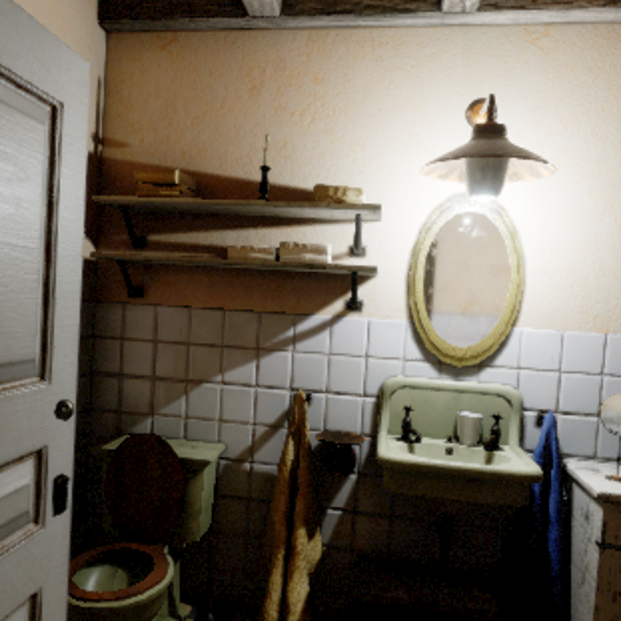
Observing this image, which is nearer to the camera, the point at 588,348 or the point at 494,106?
the point at 494,106

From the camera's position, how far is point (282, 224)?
10.1ft

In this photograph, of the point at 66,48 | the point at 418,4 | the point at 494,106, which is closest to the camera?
the point at 66,48

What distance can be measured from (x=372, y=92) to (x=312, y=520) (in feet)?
6.56

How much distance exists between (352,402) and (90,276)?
4.70 feet

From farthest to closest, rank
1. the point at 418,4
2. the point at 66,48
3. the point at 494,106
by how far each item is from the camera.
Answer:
the point at 418,4, the point at 494,106, the point at 66,48

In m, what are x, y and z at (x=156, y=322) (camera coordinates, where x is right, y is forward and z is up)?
(-0.78, 3.14, -0.06)

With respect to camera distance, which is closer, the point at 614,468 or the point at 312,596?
the point at 614,468

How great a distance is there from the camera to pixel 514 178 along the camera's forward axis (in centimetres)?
288

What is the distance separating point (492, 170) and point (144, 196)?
4.86 feet

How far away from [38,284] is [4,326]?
0.54 ft

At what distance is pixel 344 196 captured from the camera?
9.04 ft

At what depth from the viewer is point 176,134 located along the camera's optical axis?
3116 mm

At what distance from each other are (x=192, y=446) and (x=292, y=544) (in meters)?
0.65

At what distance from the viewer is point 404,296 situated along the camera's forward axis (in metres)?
3.01

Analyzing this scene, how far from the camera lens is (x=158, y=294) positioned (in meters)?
3.13

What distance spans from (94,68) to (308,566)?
102 inches

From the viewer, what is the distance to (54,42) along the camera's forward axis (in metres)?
1.48

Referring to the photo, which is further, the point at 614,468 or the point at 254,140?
the point at 254,140

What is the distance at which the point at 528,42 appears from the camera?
2.95 meters

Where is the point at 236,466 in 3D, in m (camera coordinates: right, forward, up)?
(-0.38, 3.10, -0.77)

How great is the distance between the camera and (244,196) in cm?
309

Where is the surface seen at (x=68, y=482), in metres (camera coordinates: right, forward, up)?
(-0.66, 1.67, -0.47)
